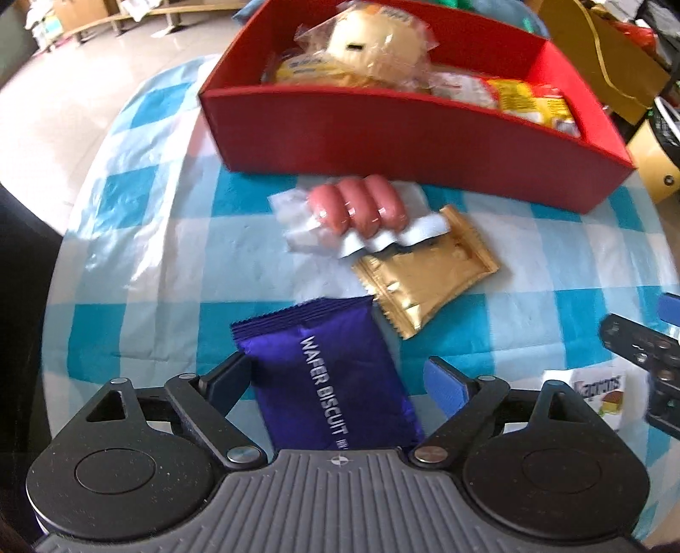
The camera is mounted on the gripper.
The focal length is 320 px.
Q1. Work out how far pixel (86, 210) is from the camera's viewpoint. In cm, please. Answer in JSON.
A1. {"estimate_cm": 19.4}

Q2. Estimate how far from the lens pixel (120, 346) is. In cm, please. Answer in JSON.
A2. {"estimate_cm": 16.0}

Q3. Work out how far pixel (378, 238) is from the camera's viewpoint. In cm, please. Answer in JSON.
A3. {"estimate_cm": 17.0}

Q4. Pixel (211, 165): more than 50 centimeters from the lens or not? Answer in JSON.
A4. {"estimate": false}

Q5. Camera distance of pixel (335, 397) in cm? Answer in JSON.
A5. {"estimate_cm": 14.5}

